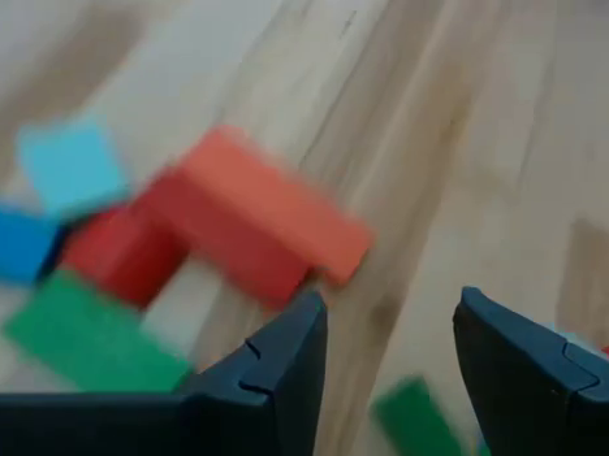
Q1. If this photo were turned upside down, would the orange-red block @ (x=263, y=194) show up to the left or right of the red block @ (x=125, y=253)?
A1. left

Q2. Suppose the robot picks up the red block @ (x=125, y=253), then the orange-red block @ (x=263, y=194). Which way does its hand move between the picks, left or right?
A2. right

